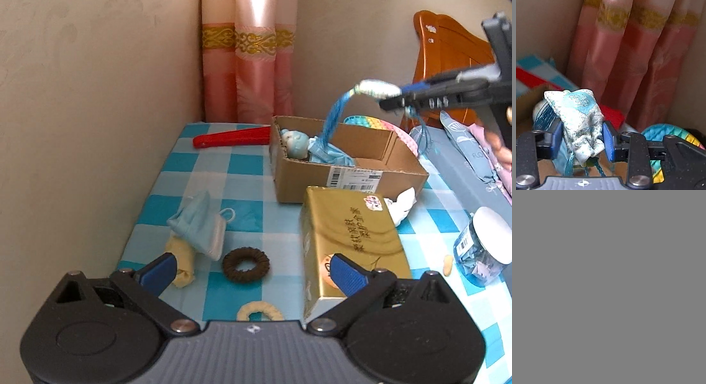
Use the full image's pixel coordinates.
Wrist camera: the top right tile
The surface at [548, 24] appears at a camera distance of 18.5 inches.
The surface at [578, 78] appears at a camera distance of 24.2 inches.
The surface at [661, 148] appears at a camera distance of 3.6 inches.
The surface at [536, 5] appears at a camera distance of 15.6 inches.
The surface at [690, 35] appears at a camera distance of 31.6 inches.
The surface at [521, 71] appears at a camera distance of 16.1 inches.
